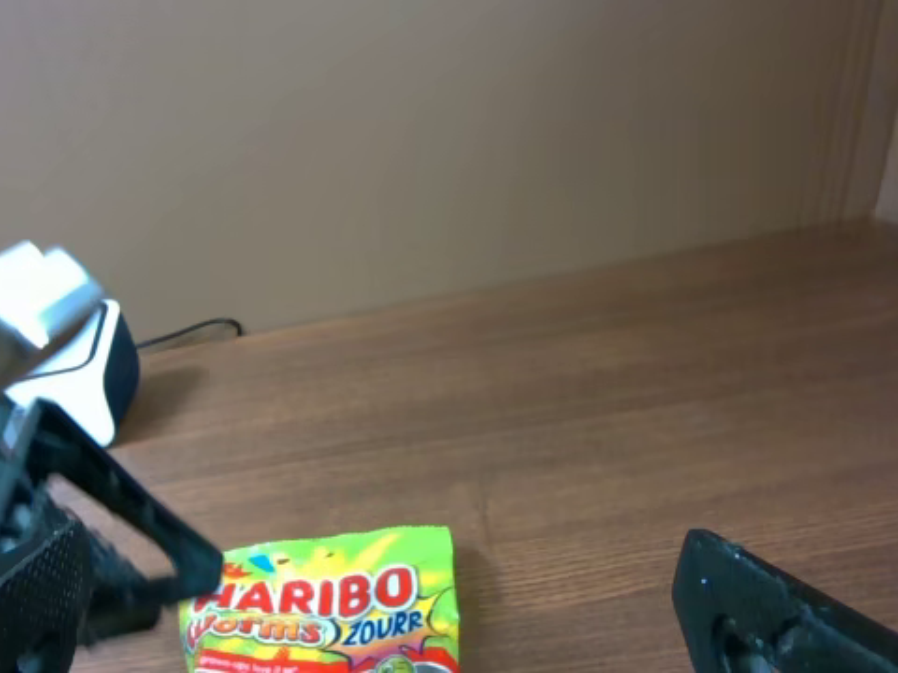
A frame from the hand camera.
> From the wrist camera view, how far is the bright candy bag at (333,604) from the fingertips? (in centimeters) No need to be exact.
Approximately 21 centimeters.
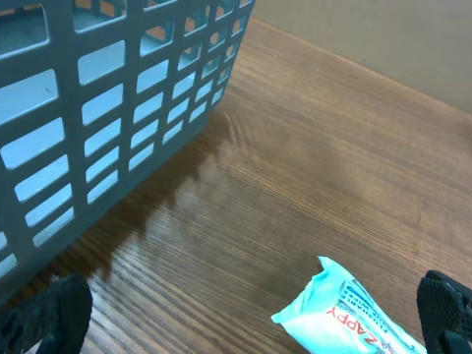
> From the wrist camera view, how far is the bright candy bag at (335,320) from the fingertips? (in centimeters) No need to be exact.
Approximately 12 centimeters.
